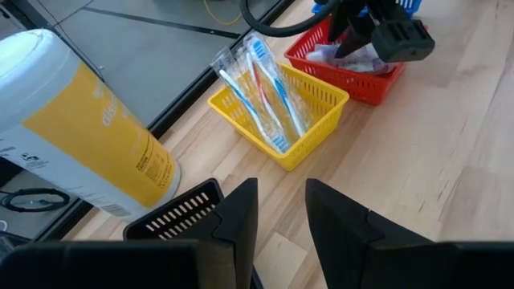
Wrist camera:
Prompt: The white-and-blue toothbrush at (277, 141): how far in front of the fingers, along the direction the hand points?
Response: 19.8 cm

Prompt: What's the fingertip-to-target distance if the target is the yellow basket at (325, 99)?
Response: 24.1 cm

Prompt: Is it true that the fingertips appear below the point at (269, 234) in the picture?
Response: no

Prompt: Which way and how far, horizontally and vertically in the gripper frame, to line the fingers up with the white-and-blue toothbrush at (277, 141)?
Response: 1.1 cm to the right; 4.5 cm down

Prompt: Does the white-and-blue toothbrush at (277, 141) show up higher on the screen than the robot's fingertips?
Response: yes

